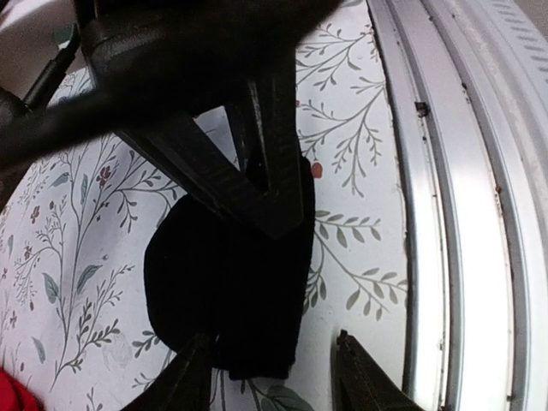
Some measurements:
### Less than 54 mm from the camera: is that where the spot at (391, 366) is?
no

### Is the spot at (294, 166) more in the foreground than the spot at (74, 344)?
yes

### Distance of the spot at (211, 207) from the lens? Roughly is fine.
The picture puts the spot at (211, 207) at a depth of 110 mm.

